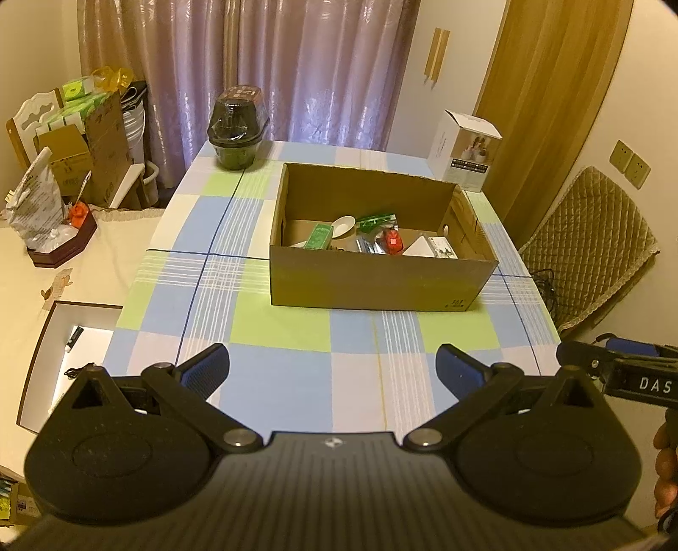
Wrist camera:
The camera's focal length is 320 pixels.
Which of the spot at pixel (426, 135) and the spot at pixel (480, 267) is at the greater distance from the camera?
The spot at pixel (426, 135)
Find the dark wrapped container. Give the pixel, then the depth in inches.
(237, 127), 24in
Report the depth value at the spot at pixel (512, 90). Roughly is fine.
28in
